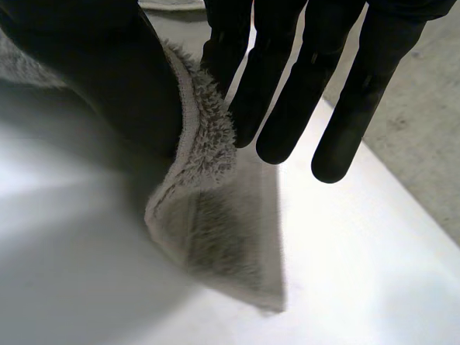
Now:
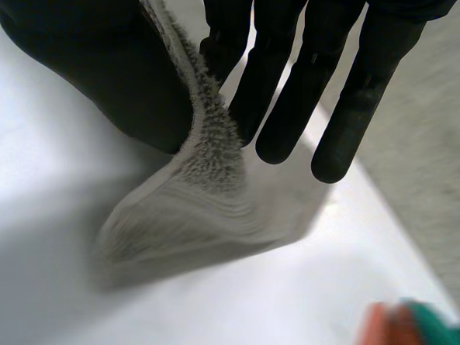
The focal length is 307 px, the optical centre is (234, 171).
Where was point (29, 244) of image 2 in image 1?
[93, 336]
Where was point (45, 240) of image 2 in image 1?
[110, 328]
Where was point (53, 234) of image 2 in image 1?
[119, 318]
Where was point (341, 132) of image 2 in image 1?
on the gripper
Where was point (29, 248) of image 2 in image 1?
[93, 341]
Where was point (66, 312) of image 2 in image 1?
out of view
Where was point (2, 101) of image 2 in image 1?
[44, 160]
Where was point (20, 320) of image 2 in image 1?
out of view
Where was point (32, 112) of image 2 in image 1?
[78, 169]
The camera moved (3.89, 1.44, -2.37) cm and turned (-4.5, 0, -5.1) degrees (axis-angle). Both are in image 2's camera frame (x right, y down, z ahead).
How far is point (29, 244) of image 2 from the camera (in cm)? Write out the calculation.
Match in image 1: (93, 336)
Lens distortion: small
Without the rotation = (93, 336) rotated by (4.5, 0, 5.1) degrees = (86, 294)
Shift in x = 86 - 29 = 57 px
Pixels from centre = 86 - 234 = -148 px
Depth = (focal length * move right - pixels from centre * move ahead) / shift = (307 * 3.89 - (-148) * (-2.37)) / 57 = (1194.23 - 350.76) / 57 = 843.47 / 57 = 14.8 cm
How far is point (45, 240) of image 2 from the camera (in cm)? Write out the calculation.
Match in image 1: (110, 328)
Lens distortion: small
Without the rotation = (110, 328) rotated by (4.5, 0, 5.1) degrees = (102, 288)
Shift in x = 102 - 45 = 57 px
Pixels from centre = 102 - 234 = -132 px
Depth = (focal length * move right - pixels from centre * move ahead) / shift = (307 * 3.89 - (-132) * (-2.37)) / 57 = (1194.23 - 312.84) / 57 = 881.39 / 57 = 15.5 cm
